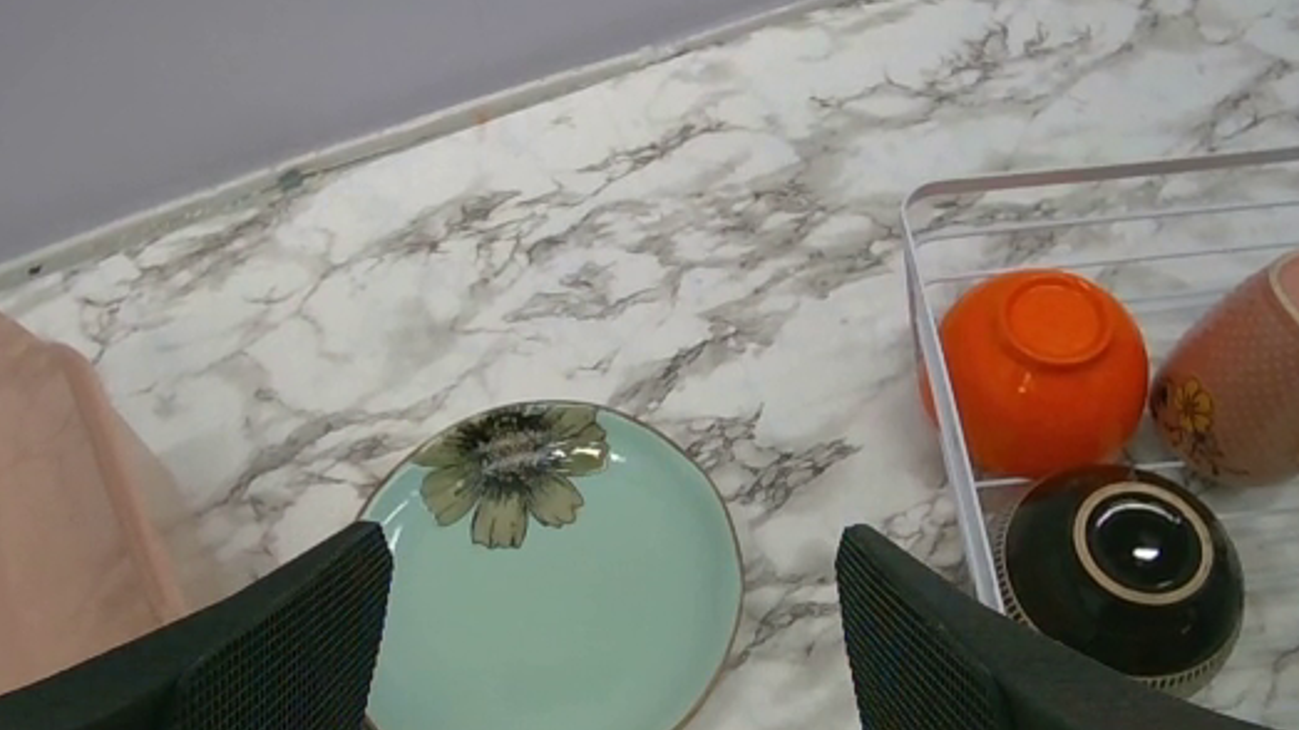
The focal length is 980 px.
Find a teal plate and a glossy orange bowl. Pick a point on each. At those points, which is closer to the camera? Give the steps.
Teal plate: at (565, 549), depth ≈ 49.0 cm
Glossy orange bowl: at (1046, 356), depth ≈ 44.4 cm
Depths: 44.4 < 49.0
Closer: glossy orange bowl
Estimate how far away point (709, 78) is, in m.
0.667
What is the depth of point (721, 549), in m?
0.470
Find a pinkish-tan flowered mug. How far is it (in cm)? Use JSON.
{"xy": [1267, 381], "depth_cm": 40.7}
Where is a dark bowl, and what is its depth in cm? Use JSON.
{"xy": [1118, 562], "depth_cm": 38.9}
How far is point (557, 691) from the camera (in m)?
0.455
